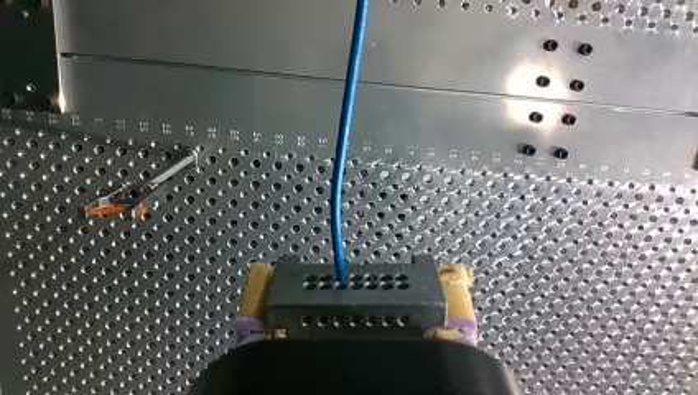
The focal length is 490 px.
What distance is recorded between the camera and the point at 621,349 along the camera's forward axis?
1.704ft

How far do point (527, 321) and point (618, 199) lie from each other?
14.9cm

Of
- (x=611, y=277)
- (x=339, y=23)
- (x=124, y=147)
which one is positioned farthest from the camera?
(x=611, y=277)

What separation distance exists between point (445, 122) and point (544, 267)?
17.7cm

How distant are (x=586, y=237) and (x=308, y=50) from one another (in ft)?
1.034

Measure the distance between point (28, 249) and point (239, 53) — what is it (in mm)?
278

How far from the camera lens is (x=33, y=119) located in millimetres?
439

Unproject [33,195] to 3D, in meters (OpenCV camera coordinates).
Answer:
(-0.293, -0.015, 0.460)

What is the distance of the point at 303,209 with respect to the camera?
1.536ft

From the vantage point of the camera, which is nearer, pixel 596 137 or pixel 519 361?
pixel 596 137

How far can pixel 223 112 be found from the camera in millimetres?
440

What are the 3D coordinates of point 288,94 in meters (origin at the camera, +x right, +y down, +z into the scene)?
(-0.055, -0.103, 0.435)

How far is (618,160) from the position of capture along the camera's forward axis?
17.98 inches

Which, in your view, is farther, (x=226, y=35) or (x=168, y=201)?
(x=168, y=201)

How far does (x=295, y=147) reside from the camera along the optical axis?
0.450 meters

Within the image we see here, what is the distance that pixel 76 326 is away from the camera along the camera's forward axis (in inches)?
19.78

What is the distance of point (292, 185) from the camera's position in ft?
1.510

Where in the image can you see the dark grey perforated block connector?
(358,300)
